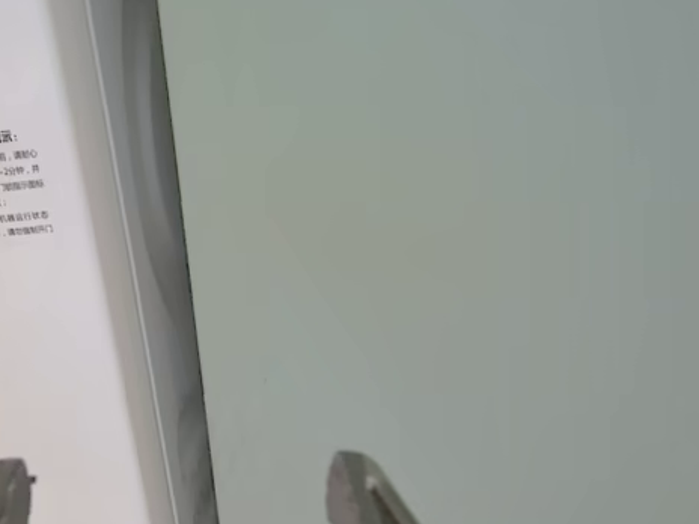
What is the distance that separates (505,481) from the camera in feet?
1.308

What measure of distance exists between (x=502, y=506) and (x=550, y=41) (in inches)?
9.20

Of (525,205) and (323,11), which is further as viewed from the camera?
(525,205)

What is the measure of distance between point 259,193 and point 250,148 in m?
0.020

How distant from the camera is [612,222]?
345mm

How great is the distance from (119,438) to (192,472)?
2.35 inches

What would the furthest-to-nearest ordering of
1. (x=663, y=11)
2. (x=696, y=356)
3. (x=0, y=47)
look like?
(x=696, y=356)
(x=663, y=11)
(x=0, y=47)

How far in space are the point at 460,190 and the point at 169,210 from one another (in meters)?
0.126

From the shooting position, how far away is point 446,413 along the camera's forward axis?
37.8 cm

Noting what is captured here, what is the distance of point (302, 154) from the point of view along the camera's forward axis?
318mm

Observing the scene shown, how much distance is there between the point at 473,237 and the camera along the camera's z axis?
1.121 ft

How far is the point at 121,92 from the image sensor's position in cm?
30.9

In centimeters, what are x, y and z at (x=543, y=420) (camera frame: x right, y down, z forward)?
(9.4, 8.0, 38.5)

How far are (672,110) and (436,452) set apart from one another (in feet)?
0.604

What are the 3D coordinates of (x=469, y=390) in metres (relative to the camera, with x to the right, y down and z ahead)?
(0.057, 0.064, 0.374)

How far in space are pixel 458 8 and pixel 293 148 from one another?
7.9cm

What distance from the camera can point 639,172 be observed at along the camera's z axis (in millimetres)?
337

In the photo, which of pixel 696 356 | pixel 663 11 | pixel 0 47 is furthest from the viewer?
pixel 696 356

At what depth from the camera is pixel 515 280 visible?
0.352 metres

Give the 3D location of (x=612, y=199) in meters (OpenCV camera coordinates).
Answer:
(0.106, -0.024, 0.341)

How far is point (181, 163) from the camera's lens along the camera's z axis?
314 mm

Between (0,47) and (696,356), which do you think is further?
(696,356)
